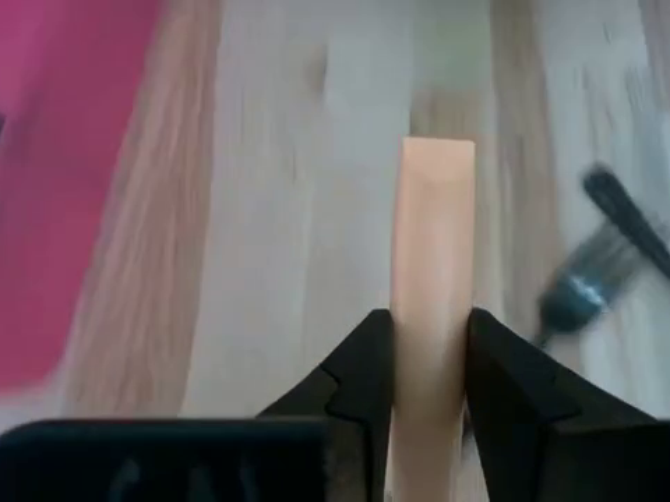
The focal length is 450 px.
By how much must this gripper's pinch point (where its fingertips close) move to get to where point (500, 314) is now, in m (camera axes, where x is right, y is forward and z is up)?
(0.052, 0.086, -0.009)

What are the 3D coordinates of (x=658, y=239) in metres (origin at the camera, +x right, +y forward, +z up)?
(0.155, 0.201, 0.006)

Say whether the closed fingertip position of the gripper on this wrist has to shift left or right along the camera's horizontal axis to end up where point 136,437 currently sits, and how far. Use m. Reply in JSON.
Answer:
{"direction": "left", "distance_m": 0.037}

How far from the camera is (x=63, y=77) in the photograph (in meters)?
0.246

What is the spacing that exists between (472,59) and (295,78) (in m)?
0.097

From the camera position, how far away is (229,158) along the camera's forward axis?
226 mm

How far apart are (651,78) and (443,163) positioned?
0.712ft

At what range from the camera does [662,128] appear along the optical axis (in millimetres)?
221

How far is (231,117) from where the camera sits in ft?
0.768

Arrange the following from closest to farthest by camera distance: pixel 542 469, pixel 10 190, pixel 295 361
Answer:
pixel 542 469 → pixel 295 361 → pixel 10 190

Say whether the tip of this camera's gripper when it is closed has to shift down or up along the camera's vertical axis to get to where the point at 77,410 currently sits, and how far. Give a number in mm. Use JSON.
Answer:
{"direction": "down", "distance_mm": 45}

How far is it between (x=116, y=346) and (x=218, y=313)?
0.043m

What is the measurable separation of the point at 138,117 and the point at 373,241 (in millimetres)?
135

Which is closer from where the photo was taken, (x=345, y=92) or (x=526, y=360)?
(x=526, y=360)

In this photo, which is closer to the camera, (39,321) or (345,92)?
(39,321)

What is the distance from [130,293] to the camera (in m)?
0.205

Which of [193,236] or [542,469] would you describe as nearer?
[542,469]

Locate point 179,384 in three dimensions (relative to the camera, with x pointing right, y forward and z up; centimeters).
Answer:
(-6.3, 19.1, -5.5)

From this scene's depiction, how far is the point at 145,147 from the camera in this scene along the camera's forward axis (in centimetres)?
23.0

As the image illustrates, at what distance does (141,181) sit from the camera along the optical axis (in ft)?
0.734

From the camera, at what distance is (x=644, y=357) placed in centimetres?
18.4

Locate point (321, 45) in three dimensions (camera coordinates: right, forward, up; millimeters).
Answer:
(-7, 248, 112)

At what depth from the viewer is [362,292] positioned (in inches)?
7.89

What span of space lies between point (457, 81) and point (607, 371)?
0.530 feet

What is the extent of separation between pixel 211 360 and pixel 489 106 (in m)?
0.183

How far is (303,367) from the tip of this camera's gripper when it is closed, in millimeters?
95

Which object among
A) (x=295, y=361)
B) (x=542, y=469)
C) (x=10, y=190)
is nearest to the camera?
(x=542, y=469)
